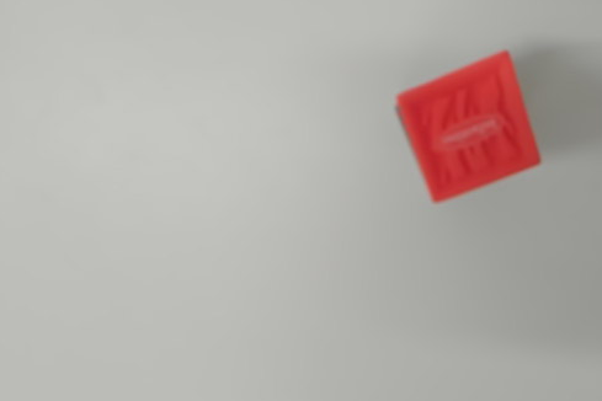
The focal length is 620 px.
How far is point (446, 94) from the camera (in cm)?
29.0
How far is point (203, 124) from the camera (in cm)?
39.8
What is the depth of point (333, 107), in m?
0.393
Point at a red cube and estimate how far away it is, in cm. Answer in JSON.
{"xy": [465, 119], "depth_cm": 29.3}
